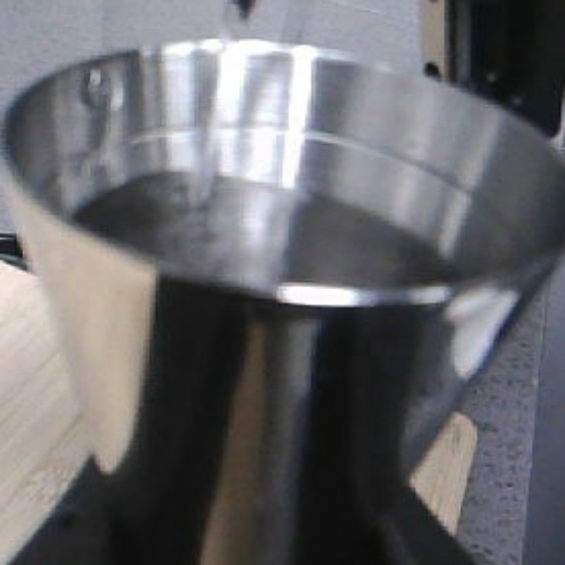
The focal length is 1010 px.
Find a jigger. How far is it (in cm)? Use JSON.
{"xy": [287, 242], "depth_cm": 9.8}
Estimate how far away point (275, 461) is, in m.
0.07
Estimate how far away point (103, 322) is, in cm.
6.8
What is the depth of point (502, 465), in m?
0.31
